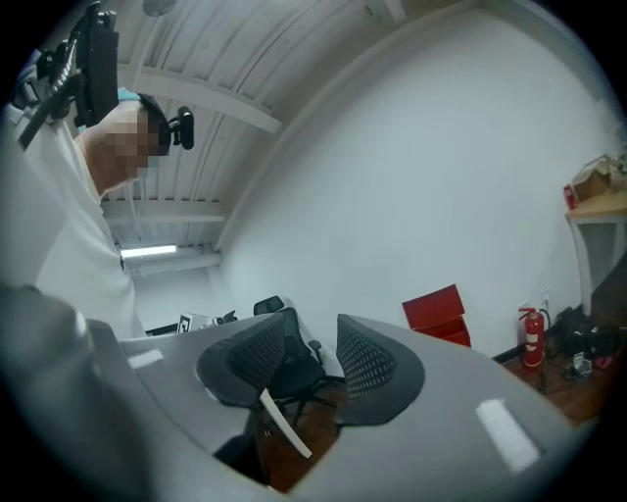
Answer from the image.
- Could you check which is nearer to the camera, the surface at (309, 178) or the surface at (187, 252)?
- the surface at (309, 178)
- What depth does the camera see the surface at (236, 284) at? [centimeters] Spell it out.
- two hundred six centimetres
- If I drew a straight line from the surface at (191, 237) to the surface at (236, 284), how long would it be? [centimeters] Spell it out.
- one hundred twelve centimetres
